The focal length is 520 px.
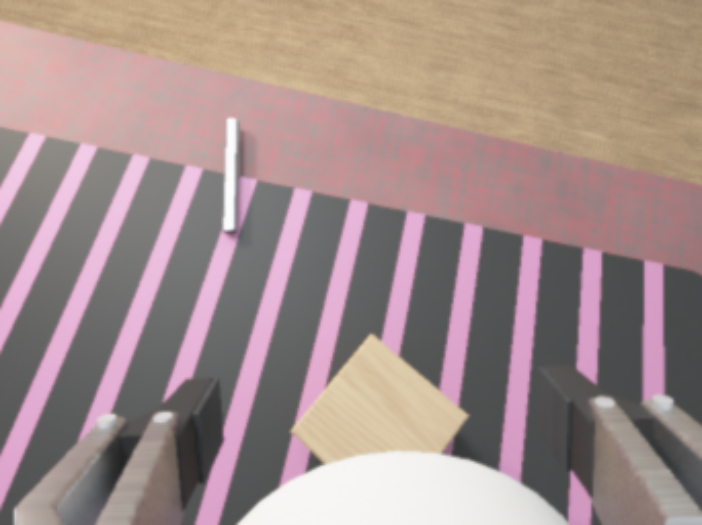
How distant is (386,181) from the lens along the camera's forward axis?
353mm

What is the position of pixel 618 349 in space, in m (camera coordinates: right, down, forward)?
(0.161, 0.052, 0.317)

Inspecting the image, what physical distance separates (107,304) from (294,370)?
0.12m

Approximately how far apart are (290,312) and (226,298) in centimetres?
4.1

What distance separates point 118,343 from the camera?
31.5 cm

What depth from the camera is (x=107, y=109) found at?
36.9 cm

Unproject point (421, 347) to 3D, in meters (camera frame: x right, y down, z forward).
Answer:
(0.042, 0.051, 0.316)

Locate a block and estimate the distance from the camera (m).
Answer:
(378, 411), 0.248 m

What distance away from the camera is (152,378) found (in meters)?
0.31

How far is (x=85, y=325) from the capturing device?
318 mm

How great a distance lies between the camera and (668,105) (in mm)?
1241

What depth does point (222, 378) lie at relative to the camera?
1.016ft

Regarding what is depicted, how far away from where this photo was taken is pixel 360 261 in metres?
0.33
